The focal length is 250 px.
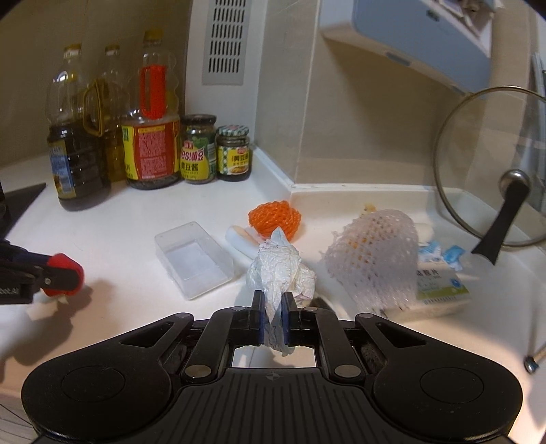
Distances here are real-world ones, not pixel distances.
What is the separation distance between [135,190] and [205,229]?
0.650ft

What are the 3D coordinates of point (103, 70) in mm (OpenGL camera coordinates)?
(-325, 320, -332)

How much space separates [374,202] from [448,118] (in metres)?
0.201

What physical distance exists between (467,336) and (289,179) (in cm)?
31.2

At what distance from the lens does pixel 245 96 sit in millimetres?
453

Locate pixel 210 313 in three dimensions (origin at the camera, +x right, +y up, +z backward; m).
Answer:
(-0.057, -0.070, -0.223)

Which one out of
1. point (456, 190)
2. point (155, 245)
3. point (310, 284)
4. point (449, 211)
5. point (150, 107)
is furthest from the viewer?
point (456, 190)

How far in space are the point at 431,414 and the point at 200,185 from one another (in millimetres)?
464

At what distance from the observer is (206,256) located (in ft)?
0.944

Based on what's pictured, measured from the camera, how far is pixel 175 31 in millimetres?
335

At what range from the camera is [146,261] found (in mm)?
270

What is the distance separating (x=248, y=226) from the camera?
1.155 feet

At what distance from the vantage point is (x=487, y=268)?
1.050ft

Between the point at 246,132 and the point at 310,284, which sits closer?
the point at 310,284

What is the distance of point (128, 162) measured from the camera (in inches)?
15.31

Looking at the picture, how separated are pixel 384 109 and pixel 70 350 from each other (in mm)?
474

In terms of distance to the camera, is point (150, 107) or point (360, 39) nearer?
point (360, 39)

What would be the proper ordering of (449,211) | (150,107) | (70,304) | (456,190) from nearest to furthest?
(70,304)
(150,107)
(449,211)
(456,190)

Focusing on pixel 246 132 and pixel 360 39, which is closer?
pixel 360 39

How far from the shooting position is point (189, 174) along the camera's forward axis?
0.435 metres

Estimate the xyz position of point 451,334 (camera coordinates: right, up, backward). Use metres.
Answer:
(0.197, -0.108, -0.213)

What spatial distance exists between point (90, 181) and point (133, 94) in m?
0.163

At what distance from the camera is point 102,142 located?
34.1 cm
